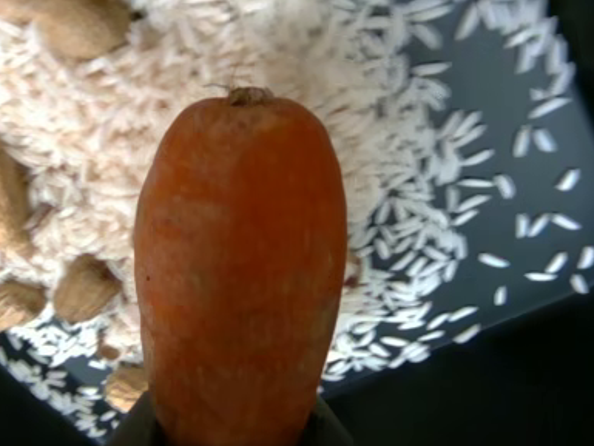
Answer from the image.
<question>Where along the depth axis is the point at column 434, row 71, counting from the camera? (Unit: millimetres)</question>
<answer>100 millimetres</answer>
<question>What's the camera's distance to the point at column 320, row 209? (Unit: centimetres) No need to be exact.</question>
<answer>6 centimetres</answer>
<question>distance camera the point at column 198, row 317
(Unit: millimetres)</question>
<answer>60 millimetres</answer>
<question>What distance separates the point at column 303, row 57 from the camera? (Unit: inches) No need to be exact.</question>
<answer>4 inches</answer>
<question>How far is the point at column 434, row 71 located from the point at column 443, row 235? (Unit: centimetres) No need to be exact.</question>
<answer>4 centimetres</answer>
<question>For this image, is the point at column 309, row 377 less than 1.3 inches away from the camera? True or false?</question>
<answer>false</answer>
